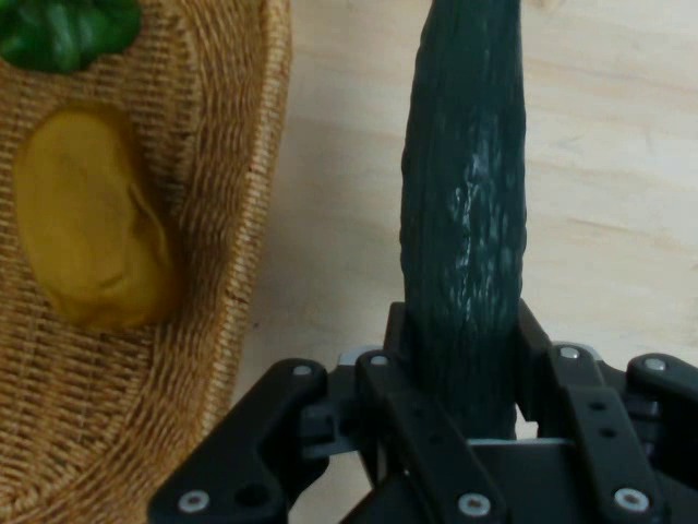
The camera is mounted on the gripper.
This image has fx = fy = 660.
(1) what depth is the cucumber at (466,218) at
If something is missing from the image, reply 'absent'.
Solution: roughly 6.6in
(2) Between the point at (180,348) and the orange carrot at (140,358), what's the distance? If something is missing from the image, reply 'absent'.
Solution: absent
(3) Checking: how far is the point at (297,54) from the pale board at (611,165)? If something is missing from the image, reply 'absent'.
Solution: roughly 6.2in
